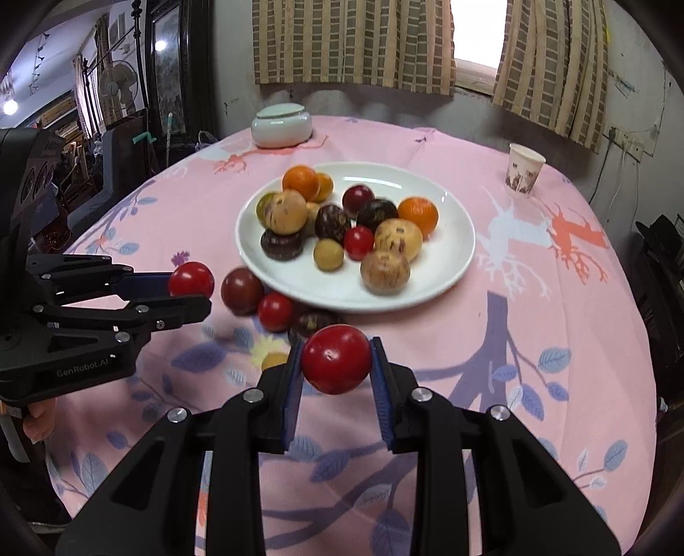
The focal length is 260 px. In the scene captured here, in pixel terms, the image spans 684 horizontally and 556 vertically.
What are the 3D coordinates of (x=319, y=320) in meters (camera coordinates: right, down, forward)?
(-0.014, 0.030, 0.195)

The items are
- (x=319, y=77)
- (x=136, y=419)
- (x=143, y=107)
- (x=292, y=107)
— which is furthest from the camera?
(x=143, y=107)

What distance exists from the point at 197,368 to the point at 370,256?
0.17 m

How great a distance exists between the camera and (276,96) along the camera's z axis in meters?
1.09

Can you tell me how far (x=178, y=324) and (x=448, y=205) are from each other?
303 millimetres

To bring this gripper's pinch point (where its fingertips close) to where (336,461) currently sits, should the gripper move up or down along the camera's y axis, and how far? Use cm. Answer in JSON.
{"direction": "down", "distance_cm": 8.1}

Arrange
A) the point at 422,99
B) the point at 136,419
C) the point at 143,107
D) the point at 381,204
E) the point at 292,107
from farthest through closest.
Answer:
the point at 143,107, the point at 422,99, the point at 292,107, the point at 381,204, the point at 136,419

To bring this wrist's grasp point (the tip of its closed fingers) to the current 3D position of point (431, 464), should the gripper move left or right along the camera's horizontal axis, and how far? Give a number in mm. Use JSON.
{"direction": "right", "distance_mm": 21}

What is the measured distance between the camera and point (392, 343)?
7.95 inches

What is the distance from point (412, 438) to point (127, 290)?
0.17 metres

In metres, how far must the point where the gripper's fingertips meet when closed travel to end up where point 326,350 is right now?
0.03

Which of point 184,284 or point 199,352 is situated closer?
point 184,284

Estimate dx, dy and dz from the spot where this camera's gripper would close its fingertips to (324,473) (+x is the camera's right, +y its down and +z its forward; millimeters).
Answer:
(-10, 87, 5)

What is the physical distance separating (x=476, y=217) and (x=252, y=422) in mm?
358

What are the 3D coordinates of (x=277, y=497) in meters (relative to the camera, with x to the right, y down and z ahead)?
(-0.038, 0.137, 0.120)

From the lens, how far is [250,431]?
0.06 meters

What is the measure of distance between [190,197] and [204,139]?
1096 millimetres

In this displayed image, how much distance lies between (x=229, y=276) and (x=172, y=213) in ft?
0.75

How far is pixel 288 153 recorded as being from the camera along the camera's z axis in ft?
1.55

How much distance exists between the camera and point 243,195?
0.36 m

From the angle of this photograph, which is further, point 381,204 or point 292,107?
point 292,107

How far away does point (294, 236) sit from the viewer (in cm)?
24.9

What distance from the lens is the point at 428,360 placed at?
0.622ft

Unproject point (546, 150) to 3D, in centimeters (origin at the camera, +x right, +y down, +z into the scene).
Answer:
(84.6, -52.7, 72.1)

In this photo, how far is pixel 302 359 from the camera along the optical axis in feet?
0.36

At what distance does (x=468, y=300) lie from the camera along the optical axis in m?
0.23

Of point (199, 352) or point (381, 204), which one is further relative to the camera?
point (381, 204)
